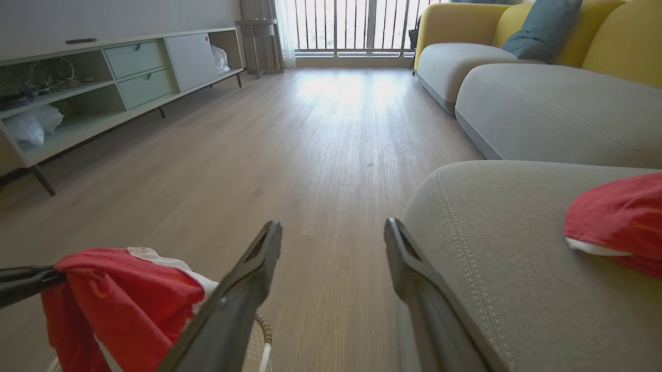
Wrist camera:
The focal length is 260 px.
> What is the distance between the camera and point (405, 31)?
314.0 cm.
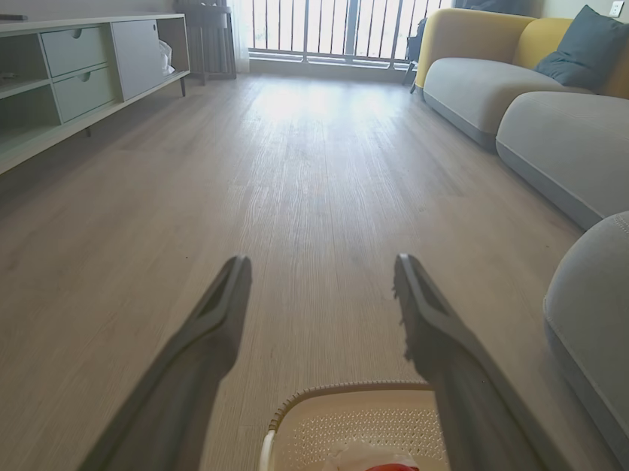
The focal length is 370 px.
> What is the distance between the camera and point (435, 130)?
213.1 cm.
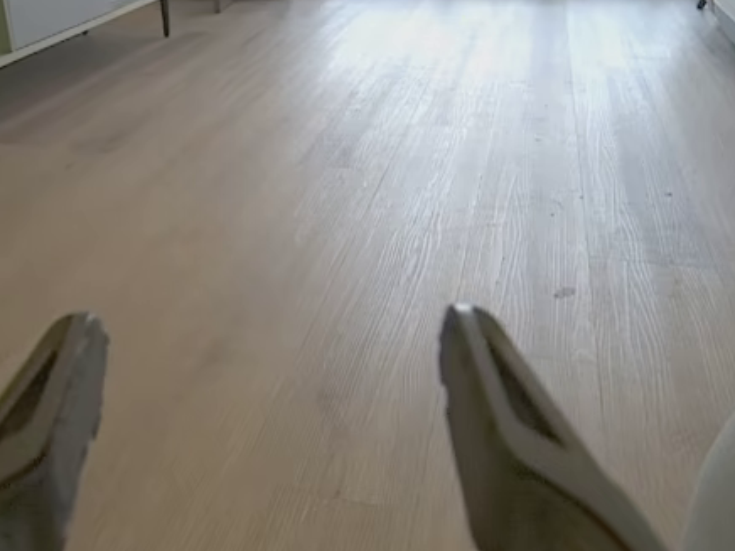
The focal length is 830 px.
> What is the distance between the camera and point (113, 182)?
156.7 cm.
